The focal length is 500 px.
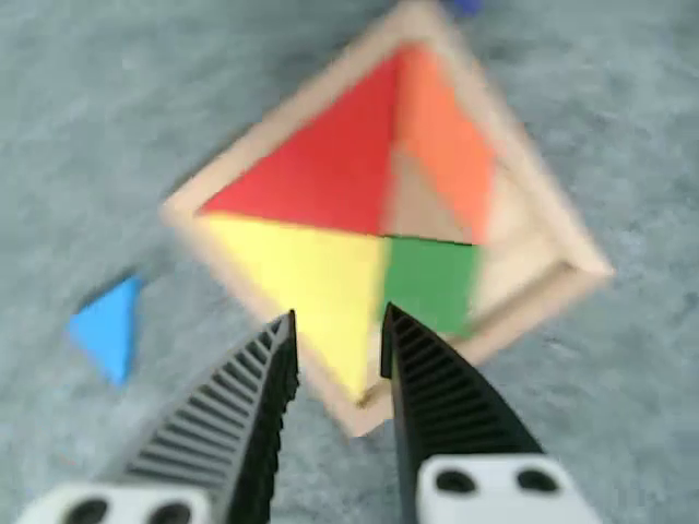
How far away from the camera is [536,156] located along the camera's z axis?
0.16 m

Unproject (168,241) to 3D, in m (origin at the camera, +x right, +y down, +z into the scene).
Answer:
(-0.063, -0.005, 0.185)

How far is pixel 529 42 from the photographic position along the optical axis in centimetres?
15.1

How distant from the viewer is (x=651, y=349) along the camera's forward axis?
188mm

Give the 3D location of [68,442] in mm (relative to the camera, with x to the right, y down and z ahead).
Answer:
(-112, 78, 207)

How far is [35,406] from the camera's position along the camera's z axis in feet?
0.67

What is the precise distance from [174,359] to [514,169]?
14.4cm

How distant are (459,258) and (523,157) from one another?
40mm

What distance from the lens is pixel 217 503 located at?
7.1 cm

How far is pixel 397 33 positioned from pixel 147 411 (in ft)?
0.56

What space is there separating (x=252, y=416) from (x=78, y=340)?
137mm

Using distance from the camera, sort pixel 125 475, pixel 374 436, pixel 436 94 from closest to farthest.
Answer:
1. pixel 125 475
2. pixel 436 94
3. pixel 374 436

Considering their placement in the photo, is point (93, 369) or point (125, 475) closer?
point (125, 475)

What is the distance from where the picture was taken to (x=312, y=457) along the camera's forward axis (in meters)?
0.21

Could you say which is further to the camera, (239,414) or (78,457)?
(78,457)

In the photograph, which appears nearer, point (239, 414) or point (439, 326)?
point (239, 414)

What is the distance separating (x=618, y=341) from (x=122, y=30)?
209mm

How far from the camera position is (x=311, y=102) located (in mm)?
163

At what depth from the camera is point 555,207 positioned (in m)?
0.16

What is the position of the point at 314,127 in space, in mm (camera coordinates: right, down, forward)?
(-8, -43, 164)

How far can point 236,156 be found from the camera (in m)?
0.17

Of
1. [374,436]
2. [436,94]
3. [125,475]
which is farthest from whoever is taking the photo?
[374,436]

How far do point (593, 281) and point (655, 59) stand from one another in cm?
7.3
